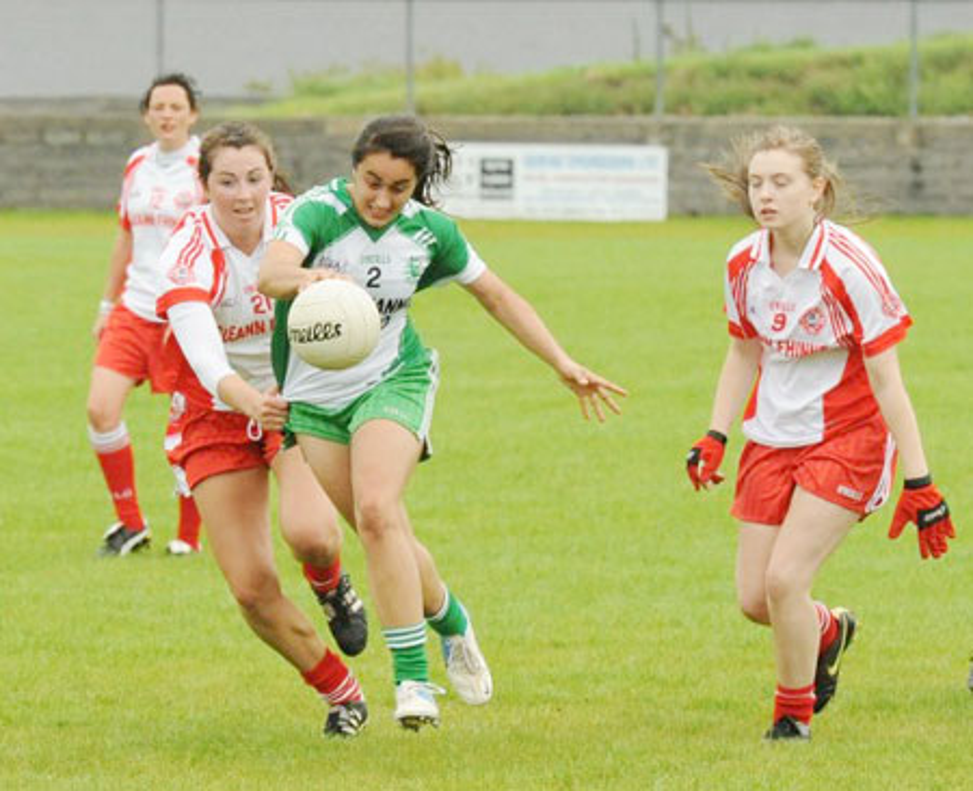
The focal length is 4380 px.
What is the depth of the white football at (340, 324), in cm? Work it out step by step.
Edge pixels: (286, 324), (381, 324)
Real span ≈ 26.2 cm
Span in pixels = 381 - 286 = 95 px
Distance from the camera = focal length × real span / span in pixels = 4380 × 26.2 / 95 = 1208.0 cm
